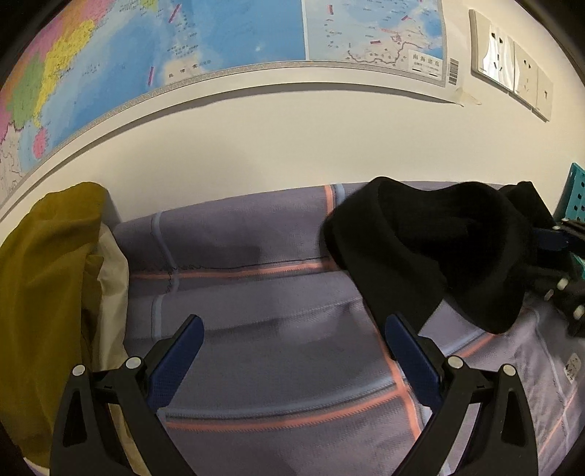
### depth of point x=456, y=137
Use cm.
20.6

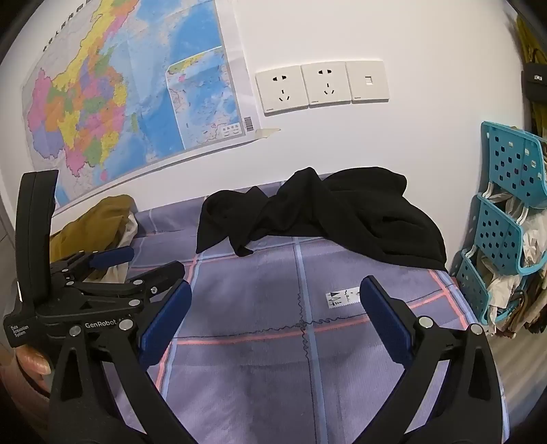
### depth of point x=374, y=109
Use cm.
32.0

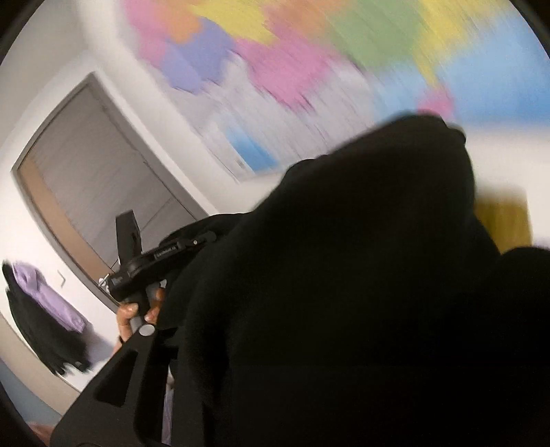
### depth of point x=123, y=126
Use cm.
96.0

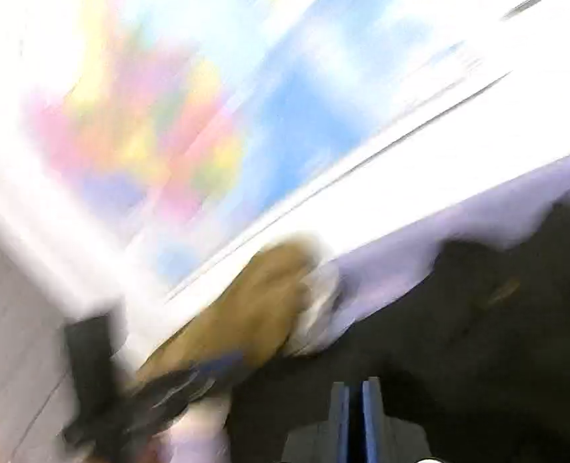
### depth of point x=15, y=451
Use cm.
120.2

